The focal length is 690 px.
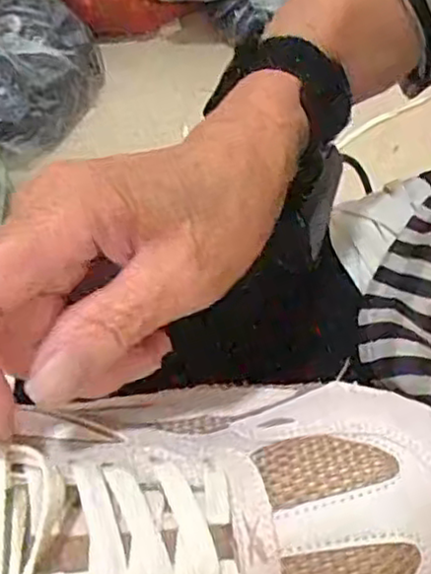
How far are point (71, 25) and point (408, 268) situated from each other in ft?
2.74

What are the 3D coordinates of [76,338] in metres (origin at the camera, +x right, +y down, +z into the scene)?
(-0.039, 0.015, 0.212)

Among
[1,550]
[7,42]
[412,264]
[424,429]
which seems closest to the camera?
[1,550]

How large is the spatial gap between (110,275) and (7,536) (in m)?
0.08

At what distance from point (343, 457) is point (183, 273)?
8.1 centimetres

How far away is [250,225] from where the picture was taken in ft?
0.76

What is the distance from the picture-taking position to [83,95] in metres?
1.02

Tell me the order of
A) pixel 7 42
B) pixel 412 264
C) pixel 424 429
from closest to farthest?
pixel 424 429 → pixel 412 264 → pixel 7 42

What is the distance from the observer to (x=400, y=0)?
0.31 m

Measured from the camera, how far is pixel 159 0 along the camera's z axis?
99.7cm

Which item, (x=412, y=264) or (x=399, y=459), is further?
(x=412, y=264)

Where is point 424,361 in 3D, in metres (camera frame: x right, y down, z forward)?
(0.089, 0.032, 0.285)

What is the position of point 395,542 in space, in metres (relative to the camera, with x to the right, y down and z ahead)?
(0.056, 0.079, 0.212)

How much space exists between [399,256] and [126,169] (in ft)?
0.55

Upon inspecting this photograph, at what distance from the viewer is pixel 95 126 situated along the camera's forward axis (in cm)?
104.1

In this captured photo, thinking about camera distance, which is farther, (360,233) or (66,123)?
(66,123)

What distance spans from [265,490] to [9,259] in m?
0.11

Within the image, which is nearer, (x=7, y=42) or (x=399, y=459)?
(x=399, y=459)

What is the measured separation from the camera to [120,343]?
0.711 ft

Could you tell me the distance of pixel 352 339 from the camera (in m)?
0.32

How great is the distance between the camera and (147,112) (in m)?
1.06

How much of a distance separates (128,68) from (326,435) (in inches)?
35.63

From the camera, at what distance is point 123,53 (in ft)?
3.43
